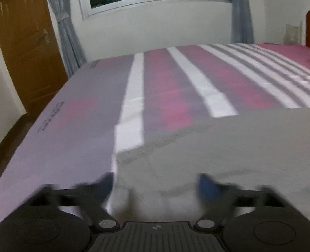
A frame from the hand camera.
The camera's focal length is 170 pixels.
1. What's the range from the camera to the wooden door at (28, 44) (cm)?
129.7 cm
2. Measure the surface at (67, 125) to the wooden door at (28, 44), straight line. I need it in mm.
1739 mm
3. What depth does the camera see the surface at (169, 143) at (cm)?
31.1 cm
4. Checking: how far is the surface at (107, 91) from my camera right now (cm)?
55.3 cm
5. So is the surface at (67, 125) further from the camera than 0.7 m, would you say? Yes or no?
No
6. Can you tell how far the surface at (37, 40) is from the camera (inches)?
51.4 in
